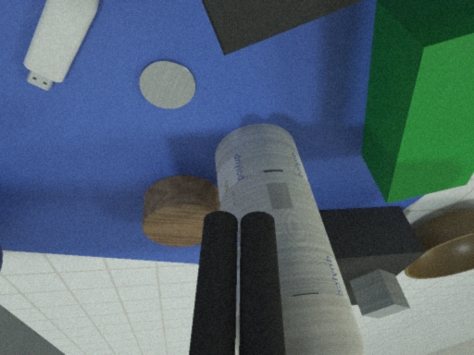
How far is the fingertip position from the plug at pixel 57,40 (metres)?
0.090

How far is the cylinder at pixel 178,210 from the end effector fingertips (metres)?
0.074

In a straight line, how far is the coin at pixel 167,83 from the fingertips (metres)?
0.069

